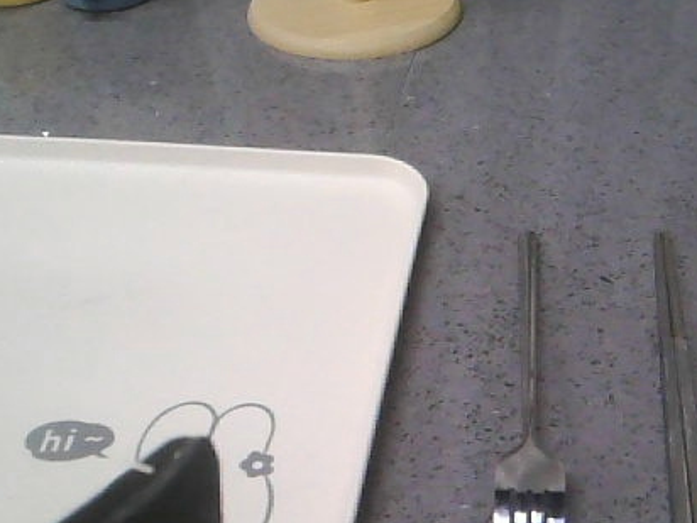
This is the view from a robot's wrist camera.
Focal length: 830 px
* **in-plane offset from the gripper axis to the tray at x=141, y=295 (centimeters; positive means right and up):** (-15, -7)
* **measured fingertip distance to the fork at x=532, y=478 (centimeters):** 18
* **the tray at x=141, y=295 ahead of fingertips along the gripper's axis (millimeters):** 239
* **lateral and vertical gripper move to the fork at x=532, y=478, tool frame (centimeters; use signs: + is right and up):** (2, -10)
